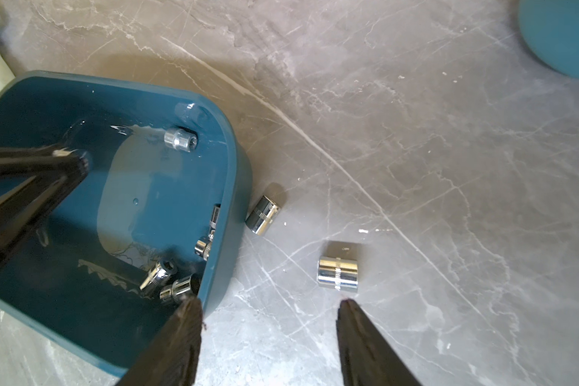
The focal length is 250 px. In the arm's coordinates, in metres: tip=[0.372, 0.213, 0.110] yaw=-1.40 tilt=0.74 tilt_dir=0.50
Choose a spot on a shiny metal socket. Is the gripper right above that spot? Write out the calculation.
Shiny metal socket: pixel (336, 269)
Spot straight below the gripper: (302, 273)
Error right in the image ≈ 0.025 m
Error up in the image ≈ 0.006 m
Image right, in the arm's axes = (cos(yaw), sin(yaw)) = (cos(-1.40), sin(-1.40)) = (0.170, -0.985)
Image up, in the arm's axes = (-sin(yaw), cos(yaw)) = (0.985, 0.170)
Move = error right · image right + error up · image up = 0.025 · (0.170, -0.985) + 0.006 · (0.985, 0.170) = (0.010, -0.024) m
Target = tip + move = (0.372, 0.213) + (0.010, -0.024) = (0.382, 0.189) m
Length of the move = √(0.010² + (-0.024)²) = 0.026 m
Lined up (within 0.02 m)? 0.026 ≥ 0.02, so no
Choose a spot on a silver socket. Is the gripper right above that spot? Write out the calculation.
Silver socket: pixel (180, 139)
Spot straight below the gripper: (302, 273)
Error right in the image ≈ -0.100 m
Error up in the image ≈ 0.099 m
Image right, in the arm's axes = (cos(yaw), sin(yaw)) = (cos(-1.40), sin(-1.40)) = (0.170, -0.985)
Image up, in the arm's axes = (-sin(yaw), cos(yaw)) = (0.985, 0.170)
Move = error right · image right + error up · image up = -0.100 · (0.170, -0.985) + 0.099 · (0.985, 0.170) = (0.081, 0.115) m
Target = tip + move = (0.372, 0.213) + (0.081, 0.115) = (0.453, 0.328) m
Length of the move = √(0.081² + 0.115²) = 0.141 m
Lined up (within 0.02 m)? 0.141 ≥ 0.02, so no
